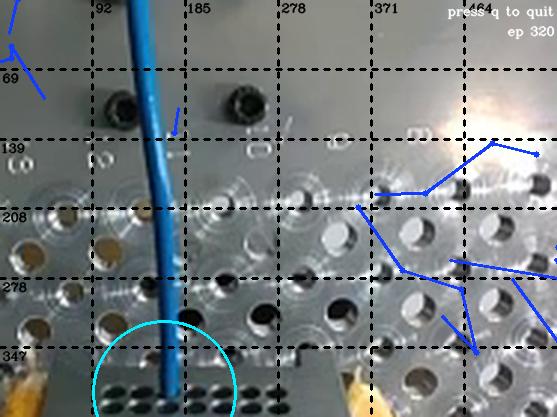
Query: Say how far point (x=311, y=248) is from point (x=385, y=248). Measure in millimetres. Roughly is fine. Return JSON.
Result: {"result_mm": 19}
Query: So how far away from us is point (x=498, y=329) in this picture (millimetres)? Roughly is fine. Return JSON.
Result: {"result_mm": 241}
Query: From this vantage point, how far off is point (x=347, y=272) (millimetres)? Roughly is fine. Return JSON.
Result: {"result_mm": 234}
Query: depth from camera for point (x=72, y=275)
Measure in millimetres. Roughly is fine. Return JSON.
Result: {"result_mm": 225}
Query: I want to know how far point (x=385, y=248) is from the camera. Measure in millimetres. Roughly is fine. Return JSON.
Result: {"result_mm": 235}
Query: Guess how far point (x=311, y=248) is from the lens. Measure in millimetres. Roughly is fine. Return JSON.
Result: {"result_mm": 232}
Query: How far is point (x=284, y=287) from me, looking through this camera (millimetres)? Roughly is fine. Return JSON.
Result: {"result_mm": 232}
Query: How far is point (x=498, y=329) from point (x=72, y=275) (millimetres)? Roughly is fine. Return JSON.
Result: {"result_mm": 112}
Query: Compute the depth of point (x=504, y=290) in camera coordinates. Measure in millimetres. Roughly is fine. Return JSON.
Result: {"result_mm": 240}
